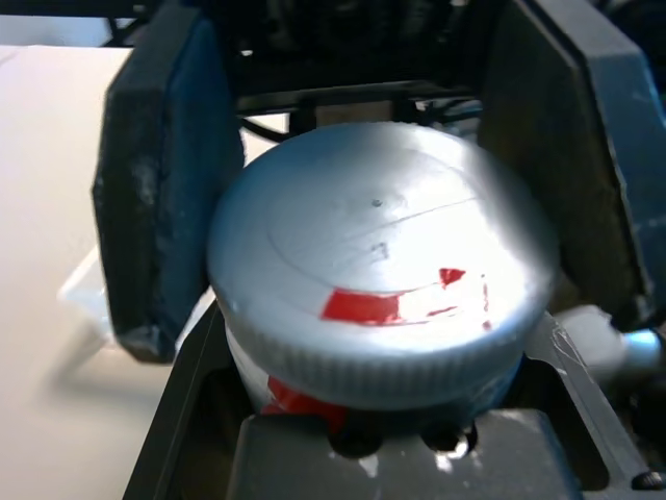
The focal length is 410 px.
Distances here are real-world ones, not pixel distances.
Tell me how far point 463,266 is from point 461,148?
0.029m

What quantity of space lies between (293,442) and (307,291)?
0.073 feet

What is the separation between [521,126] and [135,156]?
2.74 inches

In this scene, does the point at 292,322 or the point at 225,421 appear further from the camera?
the point at 225,421

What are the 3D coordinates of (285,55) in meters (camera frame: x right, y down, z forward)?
(-0.013, -0.053, 0.110)

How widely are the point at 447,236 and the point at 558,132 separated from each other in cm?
2.5

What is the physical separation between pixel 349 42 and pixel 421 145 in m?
0.044

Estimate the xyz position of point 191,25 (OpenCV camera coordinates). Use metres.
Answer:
(-0.027, -0.043, 0.078)

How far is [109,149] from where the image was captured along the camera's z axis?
61mm

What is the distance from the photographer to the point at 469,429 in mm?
65

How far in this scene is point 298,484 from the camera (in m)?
0.056

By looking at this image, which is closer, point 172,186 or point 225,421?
point 172,186

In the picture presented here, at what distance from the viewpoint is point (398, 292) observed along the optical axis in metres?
0.062

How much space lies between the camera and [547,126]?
71mm

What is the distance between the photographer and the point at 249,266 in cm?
6.6

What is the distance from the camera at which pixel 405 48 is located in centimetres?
10.8

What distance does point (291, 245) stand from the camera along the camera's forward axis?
68mm

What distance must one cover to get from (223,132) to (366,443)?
0.217 feet

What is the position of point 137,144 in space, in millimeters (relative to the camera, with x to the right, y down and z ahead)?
(-29, -16, 61)

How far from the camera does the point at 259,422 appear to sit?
6.3cm
